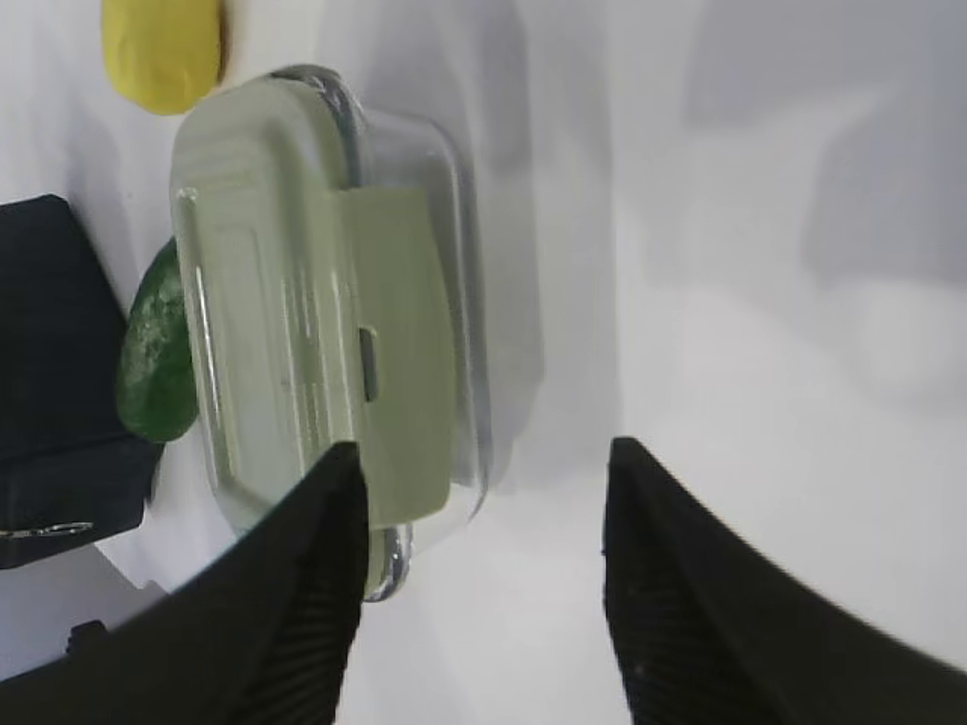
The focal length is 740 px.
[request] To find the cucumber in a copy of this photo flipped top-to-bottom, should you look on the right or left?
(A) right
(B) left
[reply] B
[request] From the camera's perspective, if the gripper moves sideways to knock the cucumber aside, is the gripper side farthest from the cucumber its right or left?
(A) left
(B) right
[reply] B
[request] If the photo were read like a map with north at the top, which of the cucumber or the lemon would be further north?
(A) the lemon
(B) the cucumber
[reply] A
